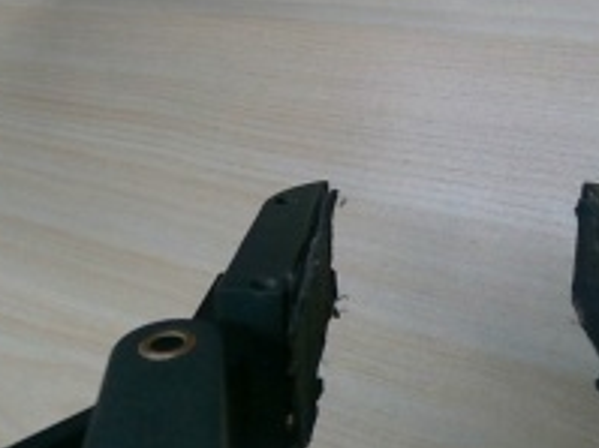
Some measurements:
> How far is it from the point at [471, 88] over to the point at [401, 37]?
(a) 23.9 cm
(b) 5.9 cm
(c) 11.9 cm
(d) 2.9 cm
d
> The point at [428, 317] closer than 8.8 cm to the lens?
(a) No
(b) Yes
a
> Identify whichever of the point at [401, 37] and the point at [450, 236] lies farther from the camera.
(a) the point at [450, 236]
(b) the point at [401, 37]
b
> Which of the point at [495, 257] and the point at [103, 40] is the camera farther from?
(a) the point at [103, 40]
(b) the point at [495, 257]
a
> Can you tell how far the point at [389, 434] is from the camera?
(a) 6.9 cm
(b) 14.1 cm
b
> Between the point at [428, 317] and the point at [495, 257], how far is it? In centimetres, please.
2.0 cm
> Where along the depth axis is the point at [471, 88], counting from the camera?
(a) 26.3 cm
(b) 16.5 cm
b
